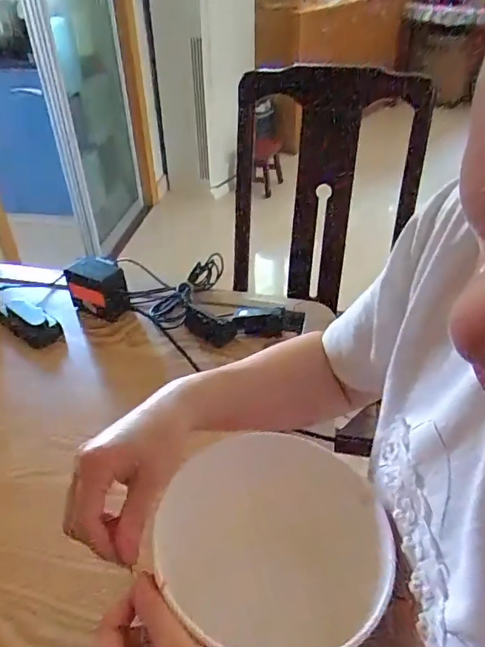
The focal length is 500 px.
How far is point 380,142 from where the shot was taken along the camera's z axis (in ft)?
3.720

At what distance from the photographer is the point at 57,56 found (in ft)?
6.456

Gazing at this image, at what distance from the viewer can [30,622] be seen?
0.421 meters

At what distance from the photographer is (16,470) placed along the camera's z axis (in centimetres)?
54.5

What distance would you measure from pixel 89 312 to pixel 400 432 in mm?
510

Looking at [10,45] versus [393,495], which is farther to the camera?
[10,45]

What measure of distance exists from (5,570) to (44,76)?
2.297m

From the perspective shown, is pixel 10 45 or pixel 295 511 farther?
pixel 10 45

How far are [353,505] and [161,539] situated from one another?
15.5cm

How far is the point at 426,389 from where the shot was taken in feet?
1.122

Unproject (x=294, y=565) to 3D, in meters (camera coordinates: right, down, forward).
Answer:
(0.040, 0.187, 0.390)

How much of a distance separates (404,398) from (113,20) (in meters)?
1.988

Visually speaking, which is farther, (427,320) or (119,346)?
(119,346)

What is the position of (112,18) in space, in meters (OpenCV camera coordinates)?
(-0.478, -1.118, 1.851)

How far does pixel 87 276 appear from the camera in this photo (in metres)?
0.701

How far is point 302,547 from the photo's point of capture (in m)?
0.396

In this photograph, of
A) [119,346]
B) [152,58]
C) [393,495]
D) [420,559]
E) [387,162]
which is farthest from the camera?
[152,58]

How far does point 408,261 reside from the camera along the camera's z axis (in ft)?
1.200

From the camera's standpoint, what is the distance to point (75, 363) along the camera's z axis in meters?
0.678

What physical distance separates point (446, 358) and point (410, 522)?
0.376 feet

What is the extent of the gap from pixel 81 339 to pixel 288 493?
42.1 cm

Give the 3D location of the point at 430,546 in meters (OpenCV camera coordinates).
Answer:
(0.117, 0.139, 0.314)

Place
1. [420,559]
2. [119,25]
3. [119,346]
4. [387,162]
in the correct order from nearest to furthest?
[420,559], [119,346], [387,162], [119,25]
